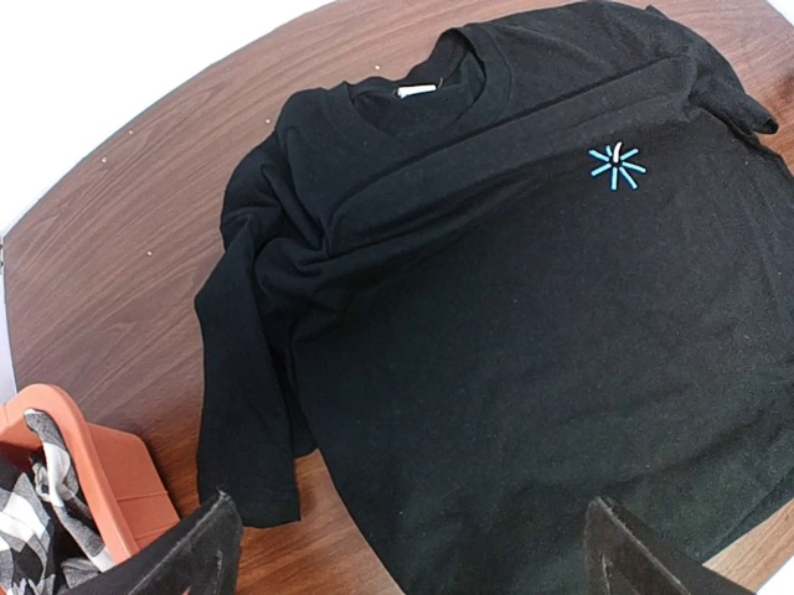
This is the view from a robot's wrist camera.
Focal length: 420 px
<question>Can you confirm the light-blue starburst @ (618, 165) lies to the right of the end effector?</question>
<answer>Yes.</answer>
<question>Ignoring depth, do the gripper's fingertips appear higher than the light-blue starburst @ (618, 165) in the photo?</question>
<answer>No.</answer>
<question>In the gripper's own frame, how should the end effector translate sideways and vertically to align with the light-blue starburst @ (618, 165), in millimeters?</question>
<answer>Right 165 millimeters, up 72 millimeters.</answer>
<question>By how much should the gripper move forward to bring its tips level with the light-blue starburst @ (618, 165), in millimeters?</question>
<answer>252 millimeters.</answer>
